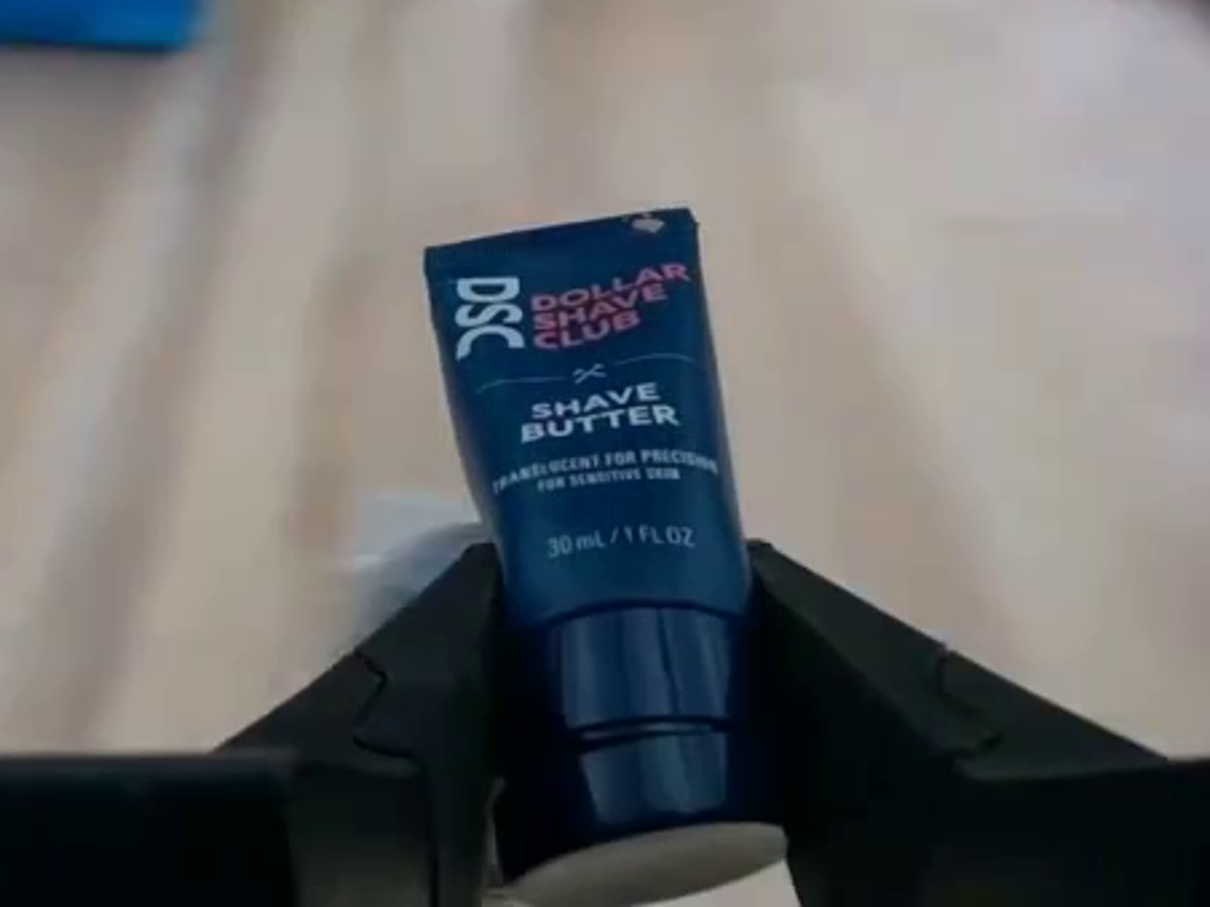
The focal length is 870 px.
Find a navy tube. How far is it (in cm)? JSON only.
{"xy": [568, 309], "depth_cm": 9.5}
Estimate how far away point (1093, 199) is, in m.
0.365
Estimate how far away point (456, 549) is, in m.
0.243
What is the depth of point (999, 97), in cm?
40.8
